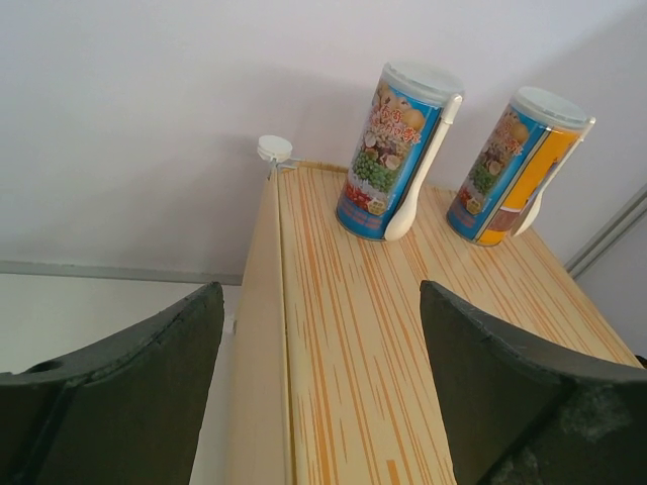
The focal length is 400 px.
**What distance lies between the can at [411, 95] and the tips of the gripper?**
0.189 meters in a straight line.

